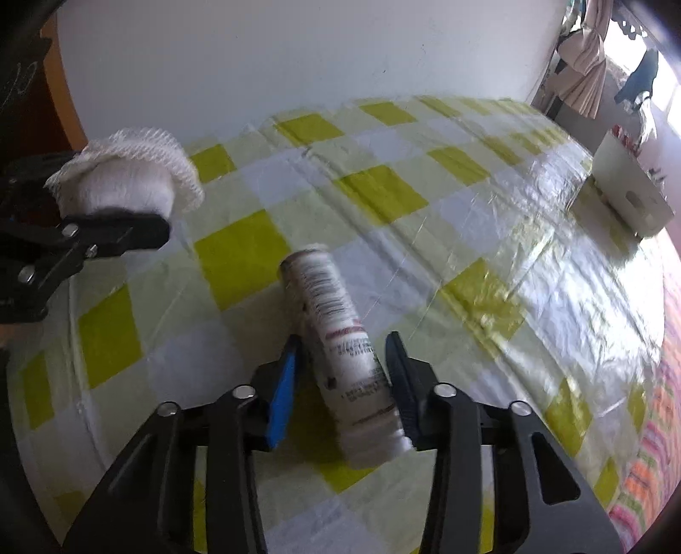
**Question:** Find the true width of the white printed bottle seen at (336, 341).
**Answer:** 2.5 centimetres

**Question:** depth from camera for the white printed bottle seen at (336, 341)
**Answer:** 9.4 centimetres

